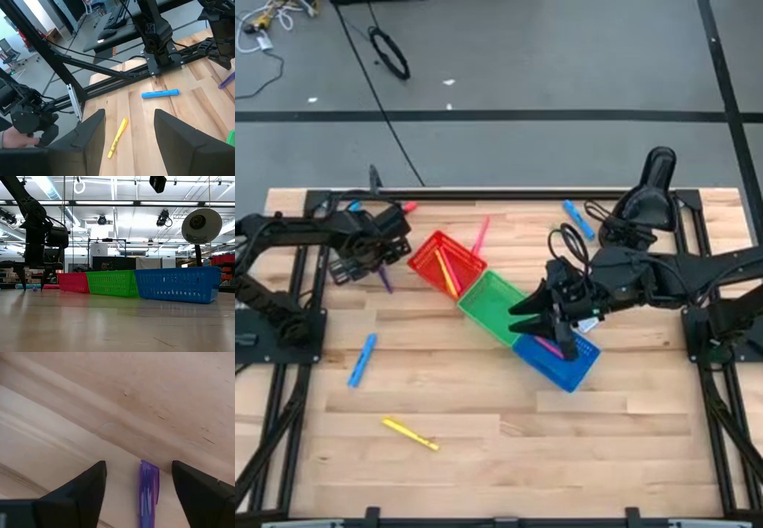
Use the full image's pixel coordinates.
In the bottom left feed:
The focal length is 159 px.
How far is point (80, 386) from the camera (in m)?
0.101
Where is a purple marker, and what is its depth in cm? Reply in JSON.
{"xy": [149, 494], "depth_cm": 11.2}
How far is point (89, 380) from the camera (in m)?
0.101
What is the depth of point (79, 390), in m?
0.102
